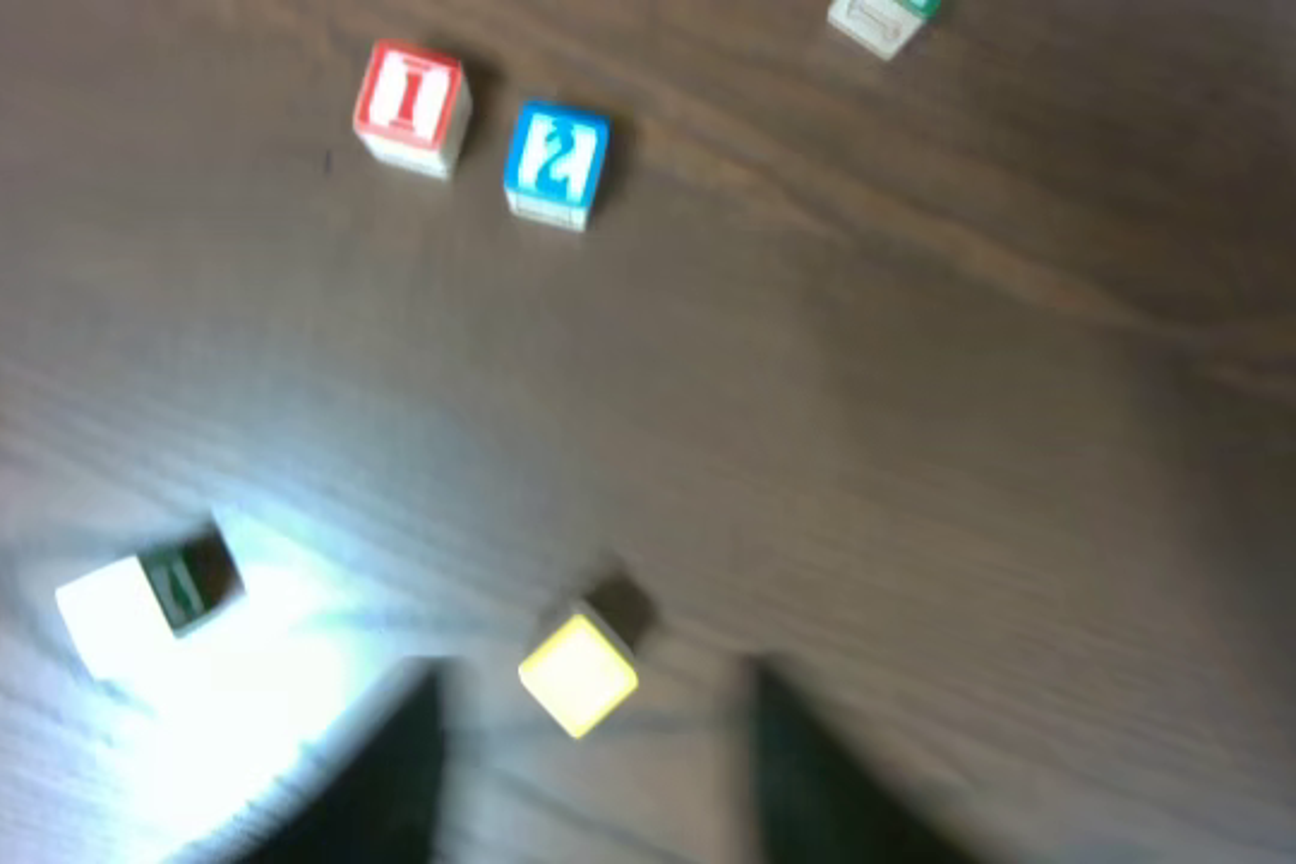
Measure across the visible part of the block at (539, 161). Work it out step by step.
Real size ≈ 3.0 cm
Opposite edges: (509, 154), (597, 175)
Size in pixels = √((597 - 509)² + (175 - 154)²) = 90 px
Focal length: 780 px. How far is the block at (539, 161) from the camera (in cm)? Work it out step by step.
Depth = focal length × real size / size in pixels = 780 × 3.0 / 90 = 26.0 cm
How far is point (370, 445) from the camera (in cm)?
28.8
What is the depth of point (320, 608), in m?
0.29
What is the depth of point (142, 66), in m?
0.28
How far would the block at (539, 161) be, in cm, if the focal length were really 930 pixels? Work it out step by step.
Depth = focal length × real size / size in pixels = 930 × 3.0 / 90 = 31.0 cm
